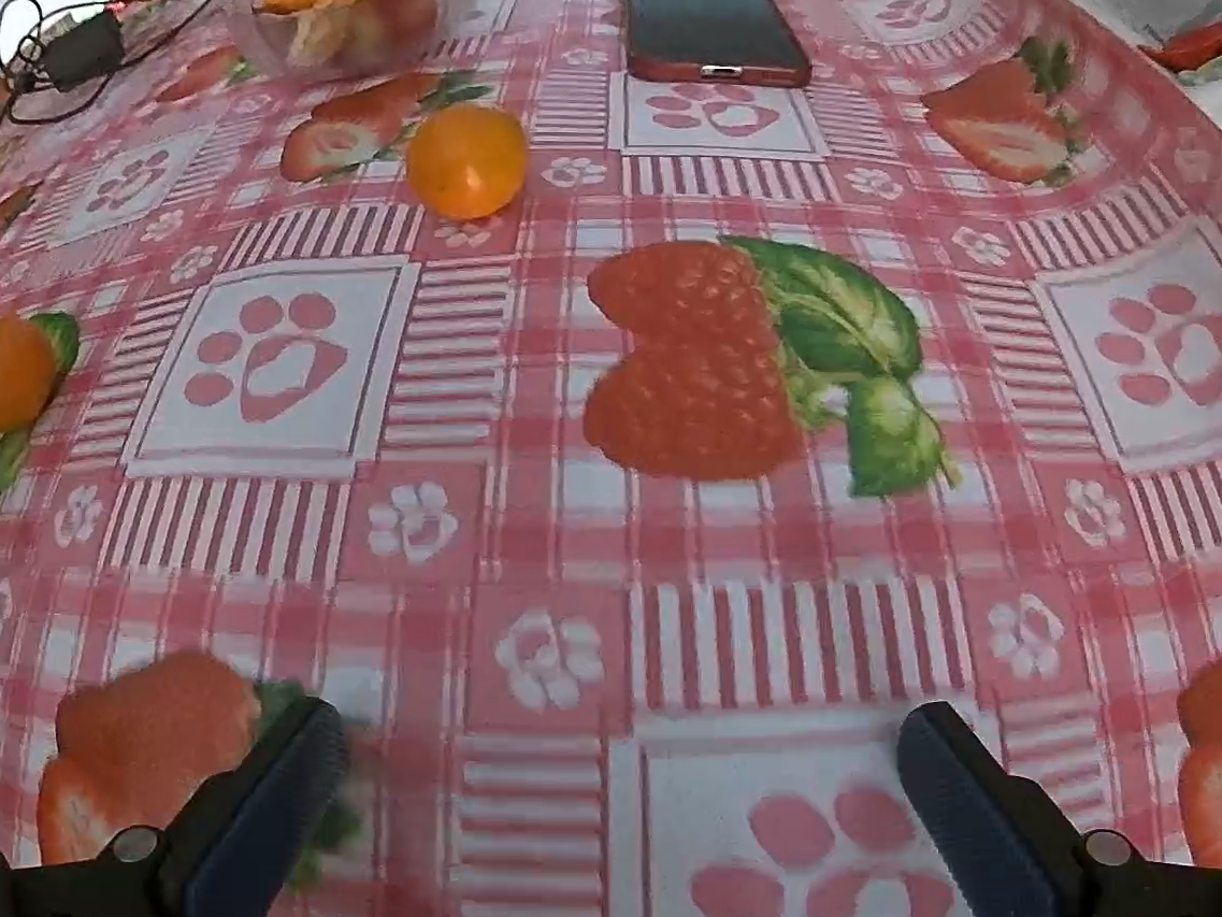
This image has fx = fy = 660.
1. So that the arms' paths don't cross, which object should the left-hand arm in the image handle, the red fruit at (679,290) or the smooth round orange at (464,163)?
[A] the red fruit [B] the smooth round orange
B
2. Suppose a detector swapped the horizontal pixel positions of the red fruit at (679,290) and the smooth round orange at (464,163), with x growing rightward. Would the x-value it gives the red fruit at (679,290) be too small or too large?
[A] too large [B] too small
B
